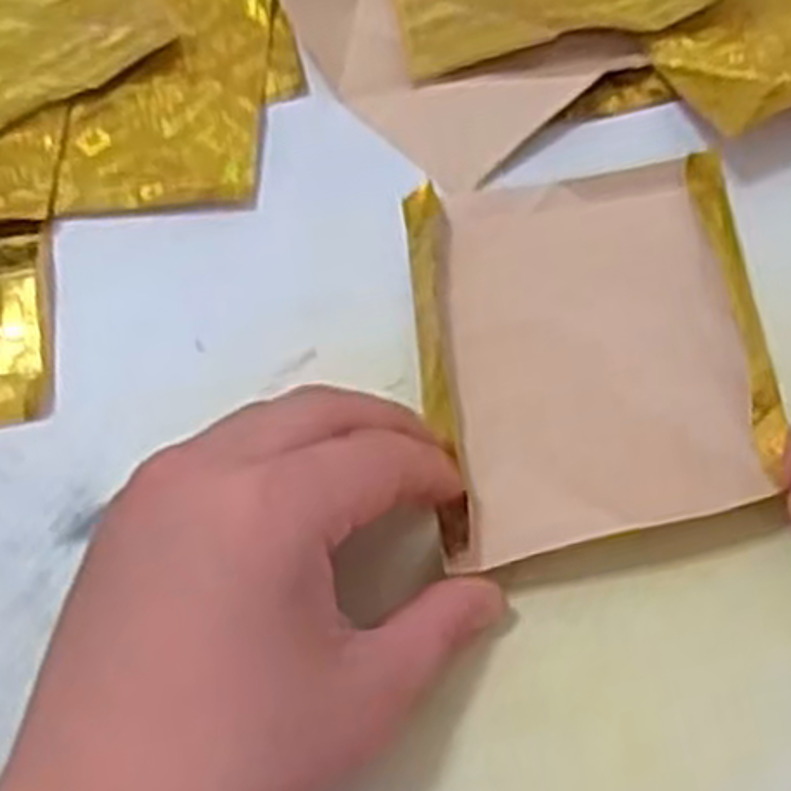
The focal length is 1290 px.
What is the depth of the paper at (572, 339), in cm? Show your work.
Edges: (567, 181), (623, 537)
Physical size: about 11.3 cm
Size in pixels = sqrt((623 - 567)^2 + (537 - 181)^2) = 360 px
Depth = focal length * physical size / size in pixels = 1290 * 11.3 / 360 = 40.5 cm
